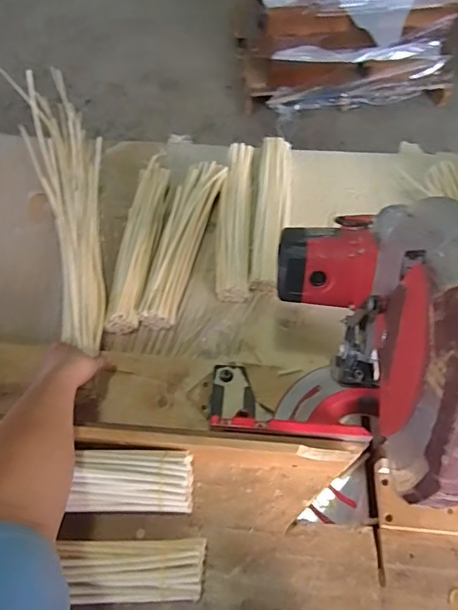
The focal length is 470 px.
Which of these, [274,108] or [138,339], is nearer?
[138,339]

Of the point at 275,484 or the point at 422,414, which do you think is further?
the point at 275,484

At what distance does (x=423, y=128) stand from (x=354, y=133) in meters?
0.32

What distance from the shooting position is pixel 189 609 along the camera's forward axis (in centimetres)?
51.3

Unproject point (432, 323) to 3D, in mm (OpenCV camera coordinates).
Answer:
(157, 14, 368)

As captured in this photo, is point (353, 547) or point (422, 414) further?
point (353, 547)

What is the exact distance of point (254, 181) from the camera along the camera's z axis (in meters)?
1.01

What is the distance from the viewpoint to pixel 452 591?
1.723 feet

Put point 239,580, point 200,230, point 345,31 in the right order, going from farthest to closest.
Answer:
point 345,31
point 200,230
point 239,580

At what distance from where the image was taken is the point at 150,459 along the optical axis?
1.806ft

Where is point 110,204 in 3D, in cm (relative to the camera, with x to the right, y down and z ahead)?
(-25.5, -21.6, 100.6)

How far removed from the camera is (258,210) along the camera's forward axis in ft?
3.07

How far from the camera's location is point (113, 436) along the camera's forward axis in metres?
0.56

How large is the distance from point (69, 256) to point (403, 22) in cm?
191.1

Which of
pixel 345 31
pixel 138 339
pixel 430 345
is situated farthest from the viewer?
pixel 345 31

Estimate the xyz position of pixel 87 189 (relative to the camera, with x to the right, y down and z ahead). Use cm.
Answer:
(-29.1, -23.7, 95.7)

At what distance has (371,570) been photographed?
1.764 ft

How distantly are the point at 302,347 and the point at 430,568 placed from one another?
1.248 ft

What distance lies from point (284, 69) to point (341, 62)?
0.26 m

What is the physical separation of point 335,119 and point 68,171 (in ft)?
5.51

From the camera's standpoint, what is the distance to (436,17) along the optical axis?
1.99 meters

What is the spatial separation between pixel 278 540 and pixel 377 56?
2.20 metres

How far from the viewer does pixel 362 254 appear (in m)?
0.58
